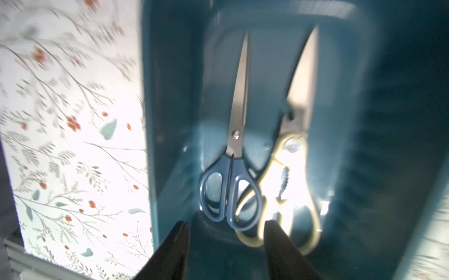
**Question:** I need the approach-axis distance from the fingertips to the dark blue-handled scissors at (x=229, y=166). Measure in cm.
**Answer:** 6.3 cm

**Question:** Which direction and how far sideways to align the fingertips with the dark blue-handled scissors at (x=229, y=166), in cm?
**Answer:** right: 0.6 cm

